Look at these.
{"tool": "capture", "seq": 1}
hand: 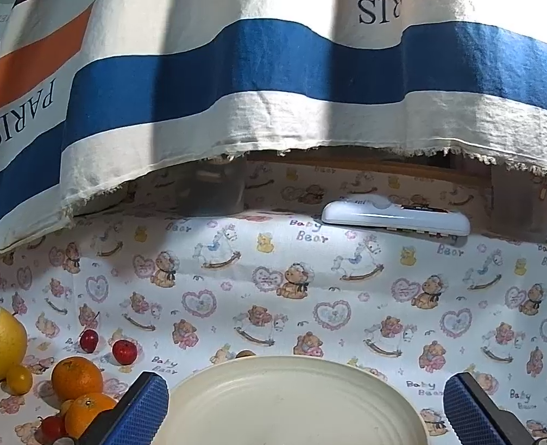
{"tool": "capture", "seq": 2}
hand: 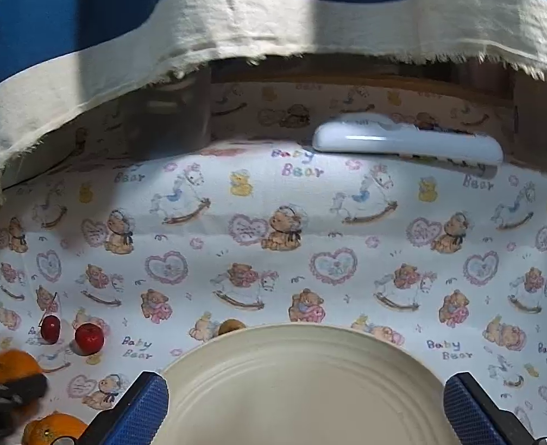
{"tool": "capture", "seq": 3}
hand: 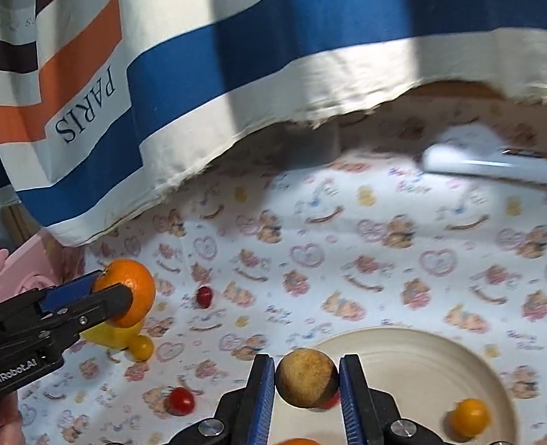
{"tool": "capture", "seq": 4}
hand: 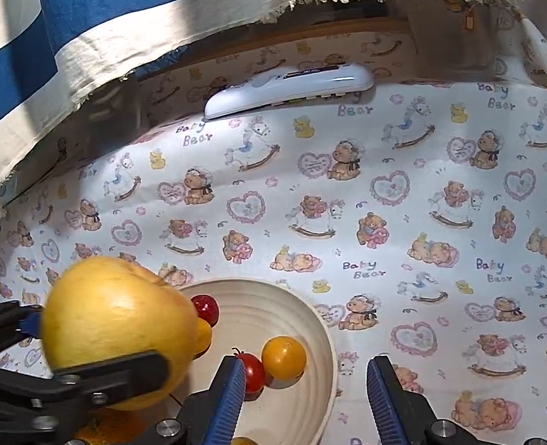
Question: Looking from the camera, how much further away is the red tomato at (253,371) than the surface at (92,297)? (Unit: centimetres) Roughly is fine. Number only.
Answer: 5

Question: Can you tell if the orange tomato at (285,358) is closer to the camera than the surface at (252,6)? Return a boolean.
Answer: True

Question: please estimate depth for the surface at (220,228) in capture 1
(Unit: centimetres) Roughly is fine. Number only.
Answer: 32

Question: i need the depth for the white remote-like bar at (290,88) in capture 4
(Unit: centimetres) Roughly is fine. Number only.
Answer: 25

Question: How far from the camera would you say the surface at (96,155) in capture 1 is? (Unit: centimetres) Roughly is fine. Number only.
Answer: 24

